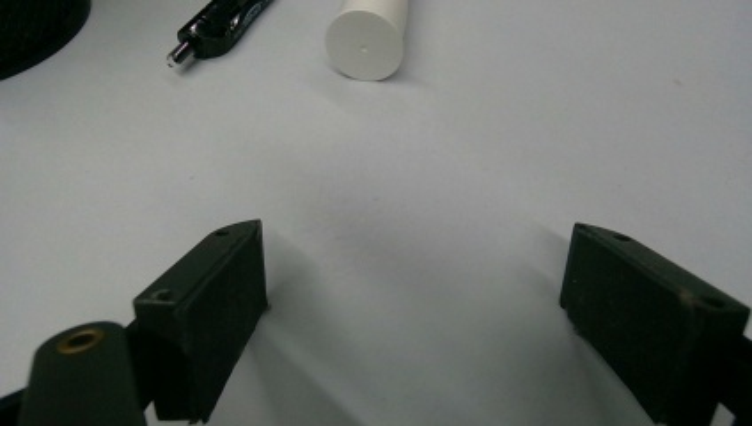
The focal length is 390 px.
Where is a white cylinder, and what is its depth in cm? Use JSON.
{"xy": [366, 29], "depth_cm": 12.2}
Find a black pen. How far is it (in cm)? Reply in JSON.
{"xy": [210, 34], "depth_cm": 14.2}
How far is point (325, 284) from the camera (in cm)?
9.3
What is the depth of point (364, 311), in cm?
9.2
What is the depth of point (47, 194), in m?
0.106
